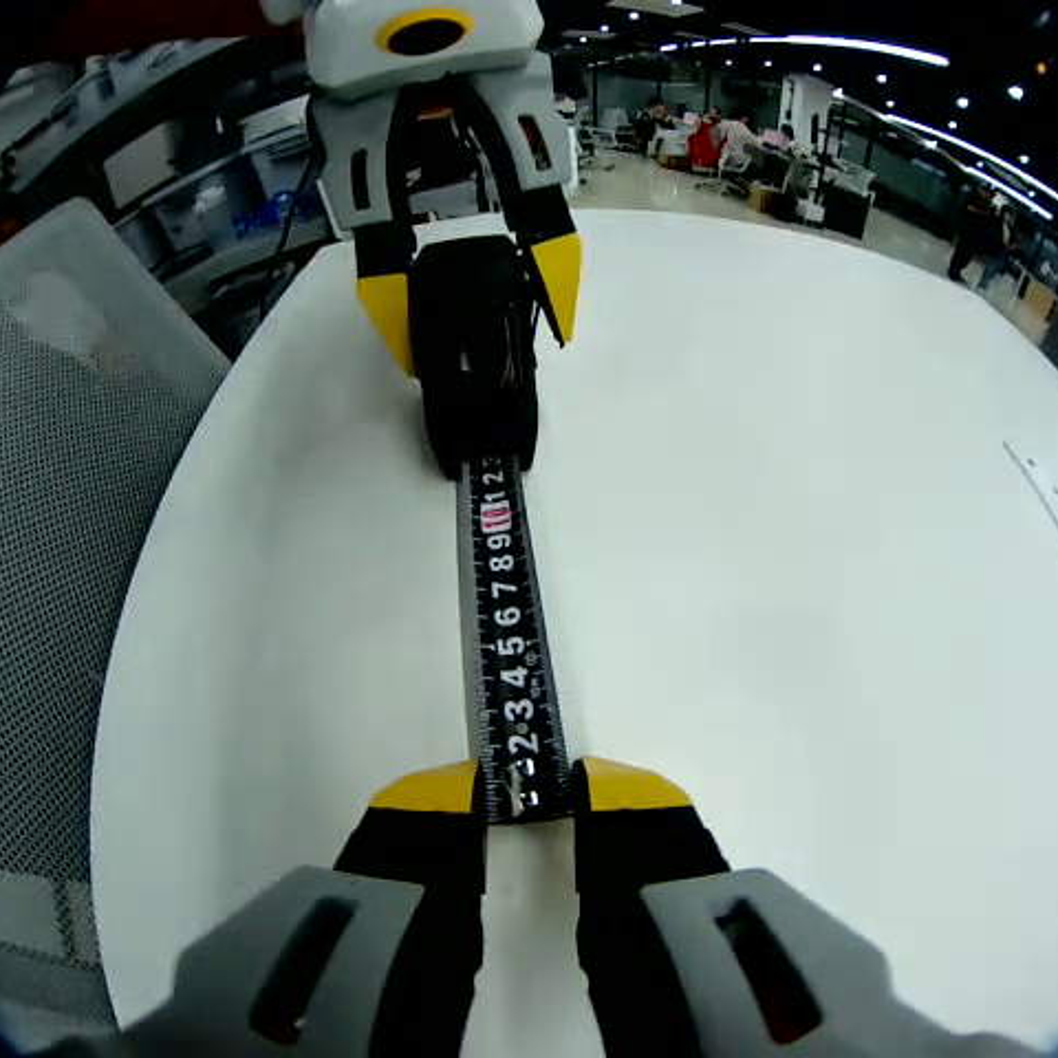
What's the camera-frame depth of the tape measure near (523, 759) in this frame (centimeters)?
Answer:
11.8 cm.
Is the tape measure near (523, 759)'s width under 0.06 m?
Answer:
yes
